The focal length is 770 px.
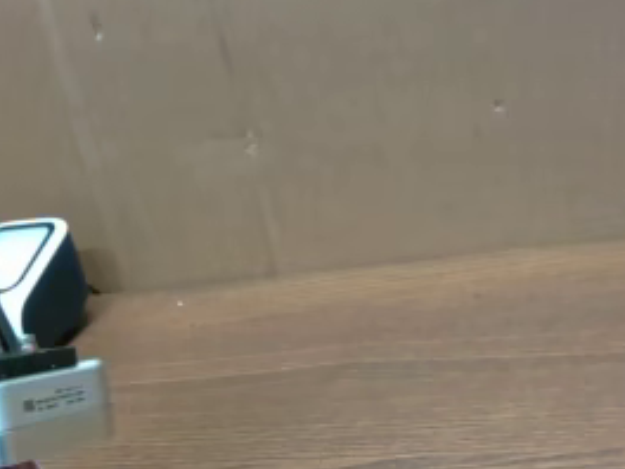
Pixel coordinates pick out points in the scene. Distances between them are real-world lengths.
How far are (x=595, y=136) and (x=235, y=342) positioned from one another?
0.999 ft

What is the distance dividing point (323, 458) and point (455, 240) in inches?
10.52

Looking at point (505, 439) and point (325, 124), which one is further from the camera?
point (325, 124)

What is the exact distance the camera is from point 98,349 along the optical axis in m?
0.596

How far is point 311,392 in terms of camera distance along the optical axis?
1.572 ft

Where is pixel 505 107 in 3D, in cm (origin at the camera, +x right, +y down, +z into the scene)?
(14.1, -9.2, 58.3)

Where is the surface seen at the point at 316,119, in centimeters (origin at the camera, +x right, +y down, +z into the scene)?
(0.2, -8.9, 61.1)

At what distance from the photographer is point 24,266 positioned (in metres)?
0.585

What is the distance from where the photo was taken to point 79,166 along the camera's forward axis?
662mm

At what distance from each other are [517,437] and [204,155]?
1.152 feet

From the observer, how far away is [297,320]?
576mm

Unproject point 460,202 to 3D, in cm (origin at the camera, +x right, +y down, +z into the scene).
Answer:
(11.6, -2.4, 61.6)

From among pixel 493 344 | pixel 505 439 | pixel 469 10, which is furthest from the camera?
pixel 469 10

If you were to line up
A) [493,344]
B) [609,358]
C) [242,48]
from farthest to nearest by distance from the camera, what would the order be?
[242,48], [493,344], [609,358]

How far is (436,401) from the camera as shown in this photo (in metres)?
0.447

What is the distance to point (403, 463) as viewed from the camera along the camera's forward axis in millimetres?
401

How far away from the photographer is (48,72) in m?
0.634

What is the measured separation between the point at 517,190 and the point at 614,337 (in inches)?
6.42

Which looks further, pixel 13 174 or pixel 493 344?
pixel 13 174

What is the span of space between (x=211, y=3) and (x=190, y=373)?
277 mm

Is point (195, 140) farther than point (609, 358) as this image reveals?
Yes

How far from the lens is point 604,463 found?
0.372 metres
